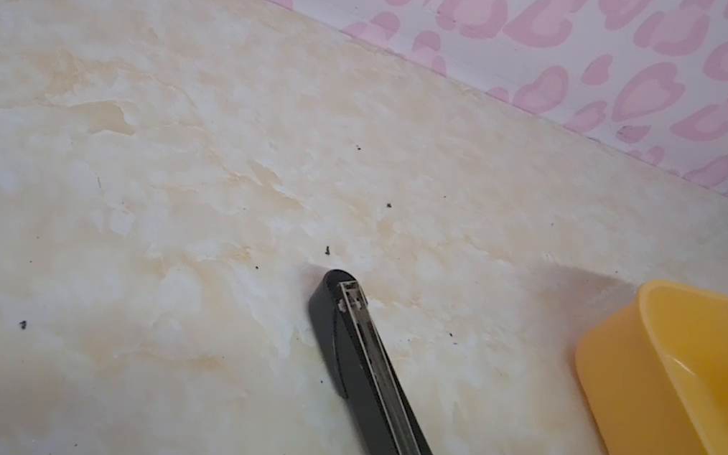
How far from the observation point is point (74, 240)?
23.4 centimetres

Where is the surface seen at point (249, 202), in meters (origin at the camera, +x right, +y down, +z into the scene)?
(-0.079, -0.015, 0.318)

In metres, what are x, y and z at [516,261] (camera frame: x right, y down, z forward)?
(0.119, 0.029, 0.436)

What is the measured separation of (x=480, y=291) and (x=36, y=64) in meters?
0.349

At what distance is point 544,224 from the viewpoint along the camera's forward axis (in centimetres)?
49.5

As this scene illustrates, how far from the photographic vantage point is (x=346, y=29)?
55.0 centimetres

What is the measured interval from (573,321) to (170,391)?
33.1cm

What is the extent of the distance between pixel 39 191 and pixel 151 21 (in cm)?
19.3

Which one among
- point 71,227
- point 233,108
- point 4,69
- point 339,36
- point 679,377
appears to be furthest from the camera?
point 339,36

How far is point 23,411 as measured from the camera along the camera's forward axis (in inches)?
7.00

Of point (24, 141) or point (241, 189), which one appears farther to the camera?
point (241, 189)

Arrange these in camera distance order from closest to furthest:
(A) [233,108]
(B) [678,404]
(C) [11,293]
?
(C) [11,293] < (B) [678,404] < (A) [233,108]

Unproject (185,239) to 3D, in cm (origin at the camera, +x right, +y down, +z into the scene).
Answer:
(-10.8, 0.7, 27.3)

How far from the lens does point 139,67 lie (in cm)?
33.8

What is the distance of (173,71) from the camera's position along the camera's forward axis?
35.3 cm

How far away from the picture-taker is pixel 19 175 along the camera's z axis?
23.8 centimetres

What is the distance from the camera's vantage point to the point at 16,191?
0.232 meters

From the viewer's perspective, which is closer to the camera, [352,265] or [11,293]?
[11,293]

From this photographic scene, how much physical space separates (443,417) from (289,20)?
0.367 meters

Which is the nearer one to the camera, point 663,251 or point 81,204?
point 81,204

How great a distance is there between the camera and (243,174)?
33.1 centimetres

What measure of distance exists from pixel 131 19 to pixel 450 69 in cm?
37.2

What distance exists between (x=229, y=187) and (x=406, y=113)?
22.6cm
